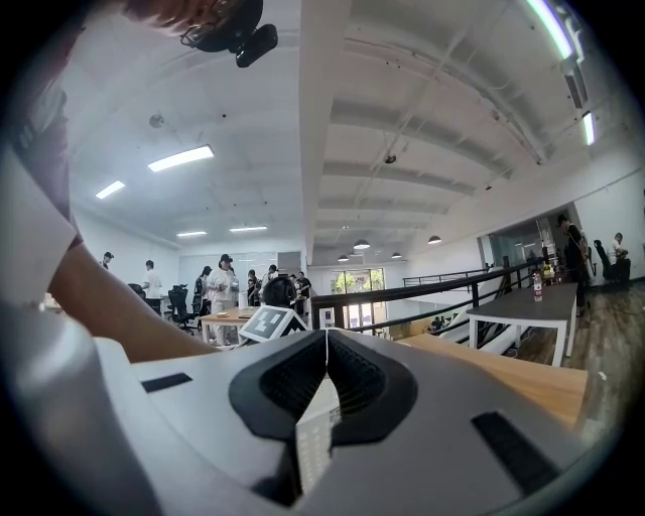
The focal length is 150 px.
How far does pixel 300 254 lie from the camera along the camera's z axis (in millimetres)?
5803

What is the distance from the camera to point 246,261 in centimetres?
526.8

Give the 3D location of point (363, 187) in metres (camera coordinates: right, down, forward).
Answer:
(1.123, -2.048, 4.263)

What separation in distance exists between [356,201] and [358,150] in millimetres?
2037

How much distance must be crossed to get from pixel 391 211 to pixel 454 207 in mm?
2873

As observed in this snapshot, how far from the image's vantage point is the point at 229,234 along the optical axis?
5277 millimetres

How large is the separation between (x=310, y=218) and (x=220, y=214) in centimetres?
439.5

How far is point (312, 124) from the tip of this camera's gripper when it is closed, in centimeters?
122.1

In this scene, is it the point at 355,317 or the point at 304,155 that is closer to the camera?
the point at 304,155

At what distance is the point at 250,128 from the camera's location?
6.706ft

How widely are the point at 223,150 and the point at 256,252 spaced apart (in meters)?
3.667

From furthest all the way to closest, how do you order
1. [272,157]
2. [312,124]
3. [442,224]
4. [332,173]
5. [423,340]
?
[442,224] → [332,173] → [272,157] → [312,124] → [423,340]

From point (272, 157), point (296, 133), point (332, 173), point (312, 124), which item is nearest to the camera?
point (312, 124)

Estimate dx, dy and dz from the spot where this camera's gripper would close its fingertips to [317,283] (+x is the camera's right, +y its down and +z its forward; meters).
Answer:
(-0.317, 1.088, 6.159)

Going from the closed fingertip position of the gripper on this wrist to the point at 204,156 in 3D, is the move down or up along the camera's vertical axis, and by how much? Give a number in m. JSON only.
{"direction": "up", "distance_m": 1.421}

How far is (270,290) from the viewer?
0.842 metres

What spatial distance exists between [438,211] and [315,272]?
19.187ft

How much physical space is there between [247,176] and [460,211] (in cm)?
739.6

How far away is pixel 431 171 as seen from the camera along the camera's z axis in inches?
135.76

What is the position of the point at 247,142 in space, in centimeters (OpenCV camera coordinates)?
(-150.2, -218.4, 233.1)

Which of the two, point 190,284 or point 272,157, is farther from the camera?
point 190,284

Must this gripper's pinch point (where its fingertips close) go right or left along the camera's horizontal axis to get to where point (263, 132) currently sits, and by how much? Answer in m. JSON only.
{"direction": "left", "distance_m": 1.115}

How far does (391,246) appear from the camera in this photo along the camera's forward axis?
6.990 metres

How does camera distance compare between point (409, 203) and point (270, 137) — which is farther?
point (409, 203)

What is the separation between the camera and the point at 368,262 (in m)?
6.733

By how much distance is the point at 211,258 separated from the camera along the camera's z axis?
16.688ft

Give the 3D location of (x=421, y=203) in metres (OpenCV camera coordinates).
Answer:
(3.679, -2.045, 5.108)
